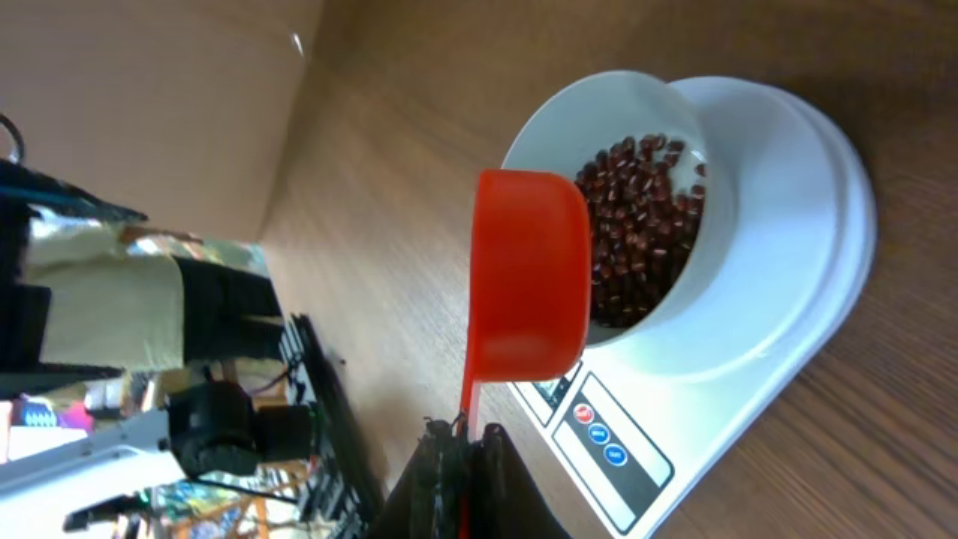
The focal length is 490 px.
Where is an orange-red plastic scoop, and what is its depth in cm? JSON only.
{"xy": [530, 285], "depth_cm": 10.1}
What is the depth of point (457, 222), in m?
0.434
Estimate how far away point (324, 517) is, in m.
0.511
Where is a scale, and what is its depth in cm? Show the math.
Position in the image: (669, 387)
Edge pixels: (594, 510), (809, 105)
Size in pixels = sqrt((809 - 594)^2 + (510 - 105)^2) = 459 px
True size ≈ 22.1 cm
Distance = focal length * true size / size in pixels = 490 * 22.1 / 459 = 23.6 cm
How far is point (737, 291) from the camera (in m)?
0.199
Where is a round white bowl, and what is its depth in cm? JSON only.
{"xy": [614, 105], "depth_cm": 22.4}
